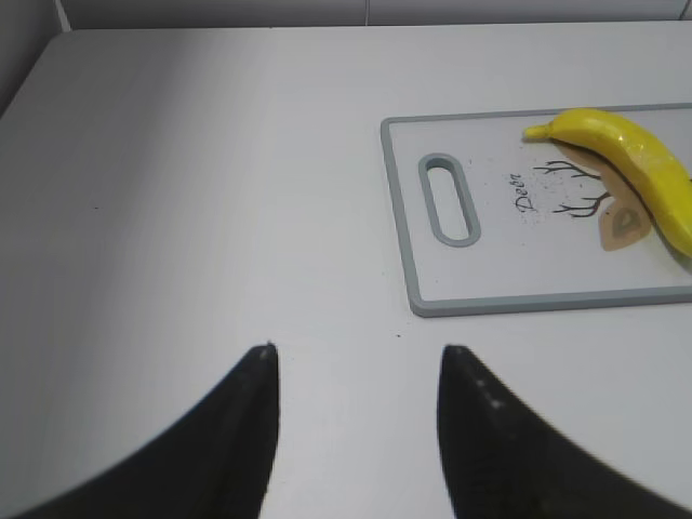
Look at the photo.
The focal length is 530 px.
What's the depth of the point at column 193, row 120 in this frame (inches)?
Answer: 21.2 in
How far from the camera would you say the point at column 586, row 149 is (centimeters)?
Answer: 49.7 cm
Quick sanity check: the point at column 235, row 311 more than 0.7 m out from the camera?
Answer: No
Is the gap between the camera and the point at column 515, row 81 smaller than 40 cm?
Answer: No
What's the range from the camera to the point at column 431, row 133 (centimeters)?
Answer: 51.6 cm
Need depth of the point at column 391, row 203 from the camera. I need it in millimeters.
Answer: 462 mm
